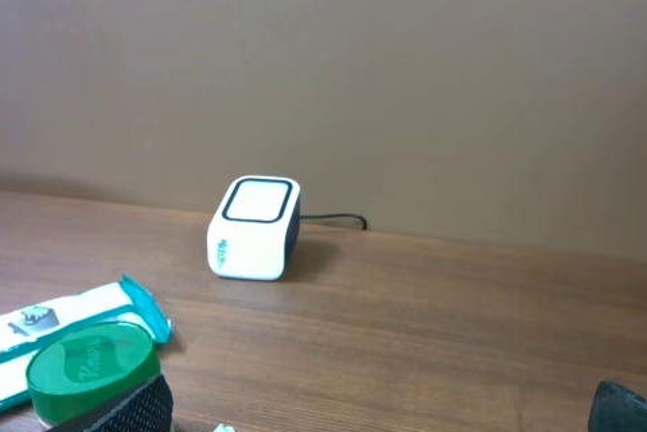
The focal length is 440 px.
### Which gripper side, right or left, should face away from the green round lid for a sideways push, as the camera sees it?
right

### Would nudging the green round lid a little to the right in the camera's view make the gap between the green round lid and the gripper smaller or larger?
smaller

